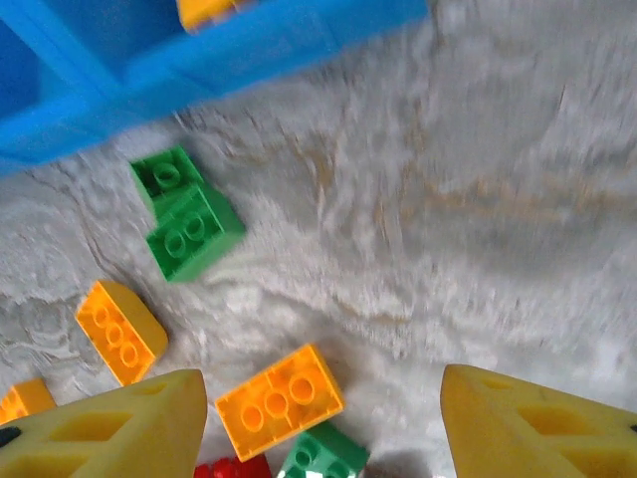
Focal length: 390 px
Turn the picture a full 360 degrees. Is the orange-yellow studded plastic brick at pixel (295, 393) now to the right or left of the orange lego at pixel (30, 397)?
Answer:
right
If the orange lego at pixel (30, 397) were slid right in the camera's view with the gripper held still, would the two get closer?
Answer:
yes
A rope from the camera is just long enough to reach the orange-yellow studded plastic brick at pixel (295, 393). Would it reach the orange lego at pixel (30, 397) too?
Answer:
no
